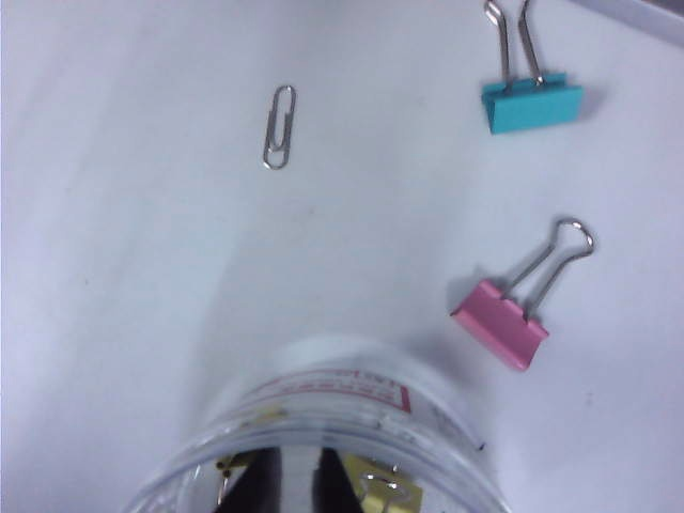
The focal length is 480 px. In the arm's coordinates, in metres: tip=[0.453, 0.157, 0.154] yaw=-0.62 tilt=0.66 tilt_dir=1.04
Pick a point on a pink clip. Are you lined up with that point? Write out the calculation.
Pink clip: pixel (502, 322)
Where the gripper would land if lowered vertically: (332, 395)
Gap right in the picture: about 0.051 m
Gap up in the picture: about 0.024 m
Picture right, in the arm's axes = (cos(yaw), sin(yaw)) = (cos(-0.62), sin(-0.62)) = (0.814, -0.581)
Picture up, in the arm's axes = (-sin(yaw), cos(yaw)) = (0.581, 0.814)
Move = gap right * picture right + gap up * picture up = 0.051 * (0.814, -0.581) + 0.024 * (0.581, 0.814) = (0.055, -0.010) m
Goal = tip + move = (0.453, 0.157) + (0.055, -0.010) = (0.508, 0.147) m
Length of the move = sqrt(0.055^2 + (-0.010)^2) = 0.056 m
Lined up (within 0.02 m)? 0.056 >= 0.02, so no
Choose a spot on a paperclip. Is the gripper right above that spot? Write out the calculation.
Paperclip: pixel (280, 128)
Where the gripper would land if lowered vertically: (332, 395)
Gap right in the picture: about -0.020 m
Gap up in the picture: about 0.086 m
Picture right, in the arm's axes = (cos(yaw), sin(yaw)) = (cos(-0.62), sin(-0.62)) = (0.814, -0.581)
Picture up, in the arm's axes = (-sin(yaw), cos(yaw)) = (0.581, 0.814)
Move = gap right * picture right + gap up * picture up = -0.020 * (0.814, -0.581) + 0.086 * (0.581, 0.814) = (0.034, 0.082) m
Goal = tip + move = (0.453, 0.157) + (0.034, 0.082) = (0.487, 0.239) m
Length of the move = sqrt(0.034^2 + 0.082^2) = 0.089 m
Lined up (within 0.02 m)? 0.089 >= 0.02, so no
